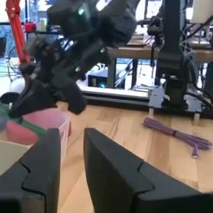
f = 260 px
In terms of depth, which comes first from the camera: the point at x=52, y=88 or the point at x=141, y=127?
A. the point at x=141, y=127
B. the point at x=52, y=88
B
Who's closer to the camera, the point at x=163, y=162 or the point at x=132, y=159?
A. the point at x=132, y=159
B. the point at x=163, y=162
A
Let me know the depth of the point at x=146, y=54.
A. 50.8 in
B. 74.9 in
B
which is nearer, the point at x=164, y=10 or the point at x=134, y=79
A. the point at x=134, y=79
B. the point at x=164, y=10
B
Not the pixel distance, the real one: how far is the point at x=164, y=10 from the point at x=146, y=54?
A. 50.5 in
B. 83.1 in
A
